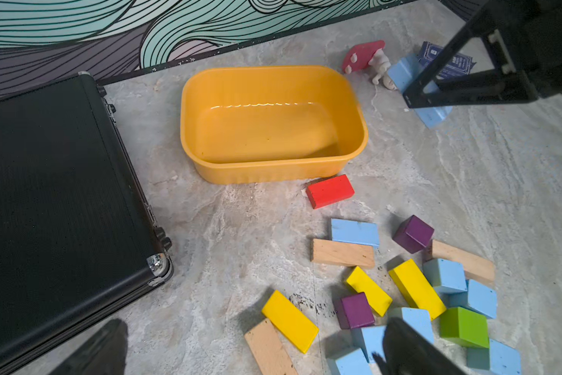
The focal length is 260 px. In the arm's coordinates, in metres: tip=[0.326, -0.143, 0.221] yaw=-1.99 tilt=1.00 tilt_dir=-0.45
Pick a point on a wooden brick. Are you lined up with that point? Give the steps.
Wooden brick: at (263, 339)
Where the gripper would land if lowered vertically: (247, 335)
Offset right in the image ≈ 0.016 m
Offset up in the image ≈ -0.003 m
Image right, in the arm's axes = (cos(yaw), sin(yaw)) = (cos(-1.99), sin(-1.99)) = (-0.407, -0.913)
Image up, in the arm's axes = (-sin(yaw), cos(yaw)) = (0.913, -0.407)
Move = offset right * image right + offset up * image up = 0.016 * (-0.407, -0.913) + (-0.003) * (0.913, -0.407) = (-0.009, -0.013) m
Target = tip + move = (0.326, -0.143) + (-0.009, -0.013) = (0.317, -0.156) m
Length of the move = sqrt((-0.009)^2 + (-0.013)^2) = 0.016 m
Lined up (within 0.02 m)? 0.016 < 0.02, so yes
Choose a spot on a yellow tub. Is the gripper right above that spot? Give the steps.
Yellow tub: at (273, 123)
Where the gripper would land if lowered vertically: (247, 335)
Offset right in the image ≈ 0.040 m
Offset up in the image ≈ 0.279 m
Image right, in the arm's axes = (cos(yaw), sin(yaw)) = (cos(-1.99), sin(-1.99)) = (-0.407, -0.913)
Image up, in the arm's axes = (-sin(yaw), cos(yaw)) = (0.913, -0.407)
Move = offset right * image right + offset up * image up = 0.040 * (-0.407, -0.913) + 0.279 * (0.913, -0.407) = (0.238, -0.150) m
Target = tip + move = (0.326, -0.143) + (0.238, -0.150) = (0.564, -0.293) m
Length of the move = sqrt(0.238^2 + (-0.150)^2) = 0.281 m
Lined up (within 0.02 m)? 0.281 >= 0.02, so no
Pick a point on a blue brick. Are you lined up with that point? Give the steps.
Blue brick: at (497, 361)
Where the gripper would land if lowered vertically: (247, 335)
Offset right in the image ≈ 0.254 m
Offset up in the image ≈ -0.024 m
Image right, in the arm's axes = (cos(yaw), sin(yaw)) = (cos(-1.99), sin(-1.99)) = (-0.407, -0.913)
Image up, in the arm's axes = (-sin(yaw), cos(yaw)) = (0.913, -0.407)
Move = offset right * image right + offset up * image up = 0.254 * (-0.407, -0.913) + (-0.024) * (0.913, -0.407) = (-0.125, -0.222) m
Target = tip + move = (0.326, -0.143) + (-0.125, -0.222) = (0.201, -0.365) m
Length of the move = sqrt((-0.125)^2 + (-0.222)^2) = 0.255 m
Lined up (within 0.02 m)? 0.255 >= 0.02, so no
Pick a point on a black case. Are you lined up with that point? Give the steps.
Black case: at (41, 245)
Where the gripper would land if lowered vertically: (247, 335)
Offset right in the image ≈ -0.204 m
Offset up in the image ≈ 0.073 m
Image right, in the arm's axes = (cos(yaw), sin(yaw)) = (cos(-1.99), sin(-1.99)) = (-0.407, -0.913)
Image up, in the arm's axes = (-sin(yaw), cos(yaw)) = (0.913, -0.407)
Move = offset right * image right + offset up * image up = -0.204 * (-0.407, -0.913) + 0.073 * (0.913, -0.407) = (0.150, 0.157) m
Target = tip + move = (0.326, -0.143) + (0.150, 0.157) = (0.476, 0.014) m
Length of the move = sqrt(0.150^2 + 0.157^2) = 0.217 m
Lined up (within 0.02 m)? 0.217 >= 0.02, so no
